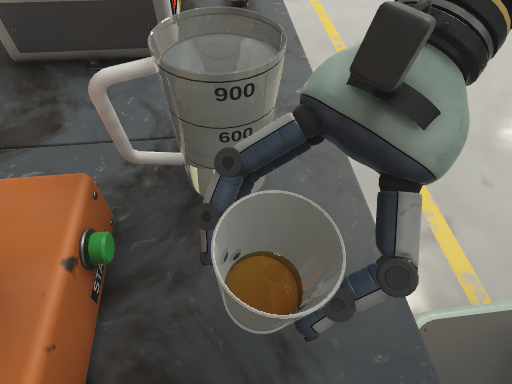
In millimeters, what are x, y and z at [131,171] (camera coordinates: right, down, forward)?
(-135, -22, 354)

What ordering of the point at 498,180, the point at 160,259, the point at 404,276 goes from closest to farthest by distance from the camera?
the point at 404,276, the point at 160,259, the point at 498,180

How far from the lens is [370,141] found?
6.37 inches

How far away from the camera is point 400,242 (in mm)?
166

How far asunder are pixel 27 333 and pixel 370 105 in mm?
222

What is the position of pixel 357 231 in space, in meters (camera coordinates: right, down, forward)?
(0.097, 0.038, 0.312)

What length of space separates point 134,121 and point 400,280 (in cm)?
35.4

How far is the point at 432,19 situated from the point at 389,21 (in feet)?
0.048

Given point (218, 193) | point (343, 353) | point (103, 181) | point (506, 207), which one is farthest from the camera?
point (506, 207)

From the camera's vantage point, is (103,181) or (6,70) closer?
(103,181)

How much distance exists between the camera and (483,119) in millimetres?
1816

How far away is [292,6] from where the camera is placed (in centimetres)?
268.7

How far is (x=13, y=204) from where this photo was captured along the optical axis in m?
0.238

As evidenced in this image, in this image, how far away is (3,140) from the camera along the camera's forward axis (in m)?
0.380

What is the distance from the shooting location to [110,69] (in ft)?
0.756

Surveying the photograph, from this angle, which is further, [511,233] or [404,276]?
[511,233]

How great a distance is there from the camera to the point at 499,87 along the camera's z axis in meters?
2.014

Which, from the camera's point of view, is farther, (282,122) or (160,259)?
(160,259)

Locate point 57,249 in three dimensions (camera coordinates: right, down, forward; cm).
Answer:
(-13.2, 3.8, 21.6)

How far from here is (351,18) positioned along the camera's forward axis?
257.0cm

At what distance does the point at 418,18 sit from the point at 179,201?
0.882 feet

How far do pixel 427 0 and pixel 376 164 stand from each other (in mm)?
78

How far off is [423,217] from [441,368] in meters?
0.727
